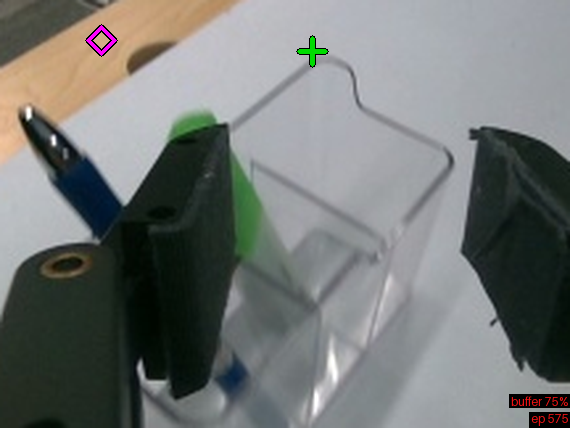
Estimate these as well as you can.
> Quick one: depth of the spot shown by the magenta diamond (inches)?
16.7 inches.
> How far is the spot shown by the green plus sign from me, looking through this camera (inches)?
14.9 inches.
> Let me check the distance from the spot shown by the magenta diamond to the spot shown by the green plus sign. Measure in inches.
6.2 inches.
